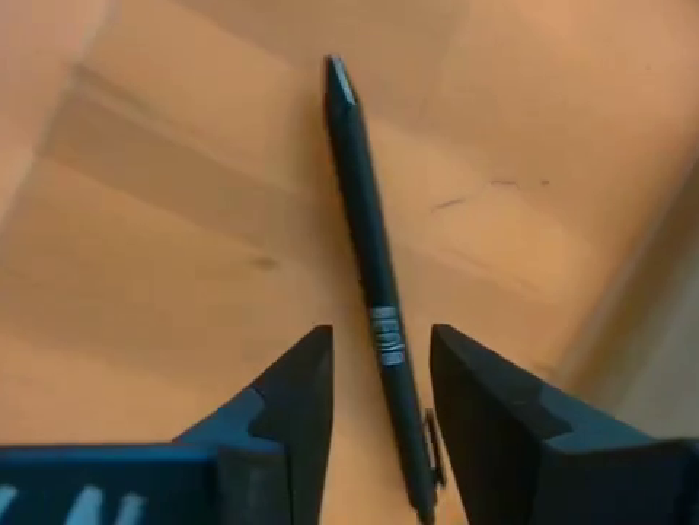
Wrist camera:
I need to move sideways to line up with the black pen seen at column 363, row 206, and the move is 0.2 in to the left.
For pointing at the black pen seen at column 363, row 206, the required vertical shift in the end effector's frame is up.
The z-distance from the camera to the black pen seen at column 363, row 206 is 5.0 in.
